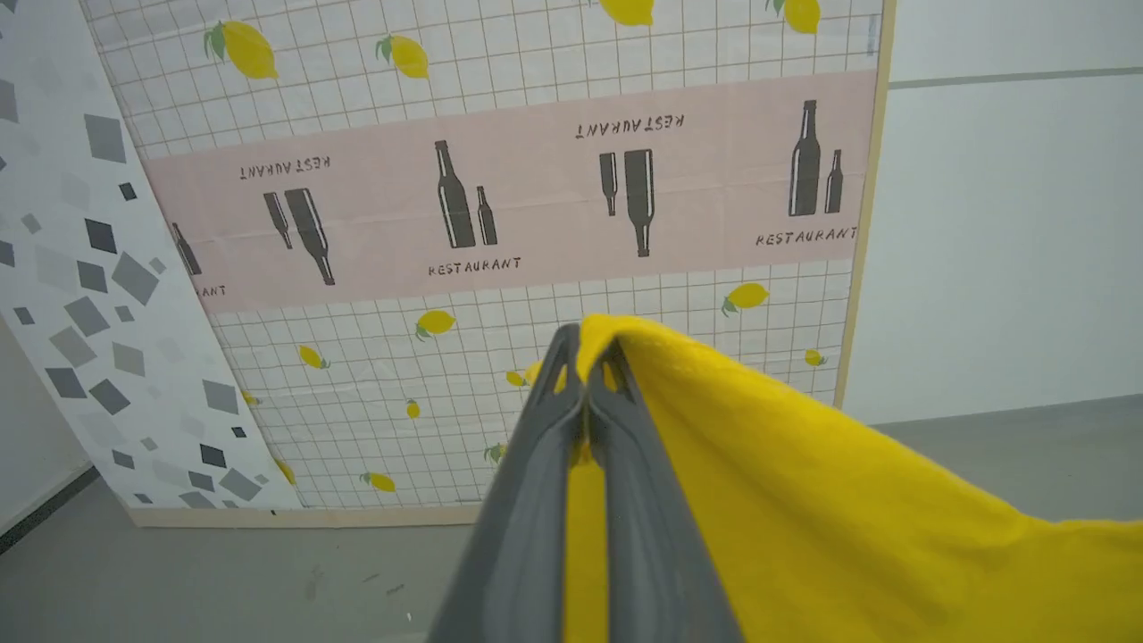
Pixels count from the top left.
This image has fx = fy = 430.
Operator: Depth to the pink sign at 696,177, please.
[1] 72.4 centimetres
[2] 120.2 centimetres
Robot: [1]
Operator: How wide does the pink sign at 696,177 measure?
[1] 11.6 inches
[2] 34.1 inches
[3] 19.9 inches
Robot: [1]
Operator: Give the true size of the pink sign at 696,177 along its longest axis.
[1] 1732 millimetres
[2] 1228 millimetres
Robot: [2]
